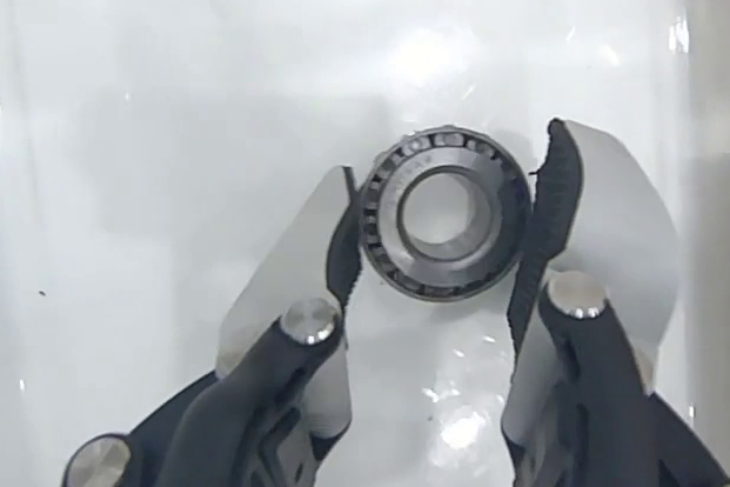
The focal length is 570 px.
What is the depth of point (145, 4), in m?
0.125
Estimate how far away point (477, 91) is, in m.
0.130
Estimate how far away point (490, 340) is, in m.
0.136
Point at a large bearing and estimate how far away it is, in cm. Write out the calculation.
Location: (447, 201)
Opposite edges: (420, 296), (465, 129)
Apparent size = sqrt((465 - 420)^2 + (296 - 129)^2) = 173 px
Physical size: about 3.6 cm
Distance from the camera = focal length * physical size / apparent size = 570 * 3.6 / 173 = 11.9 cm
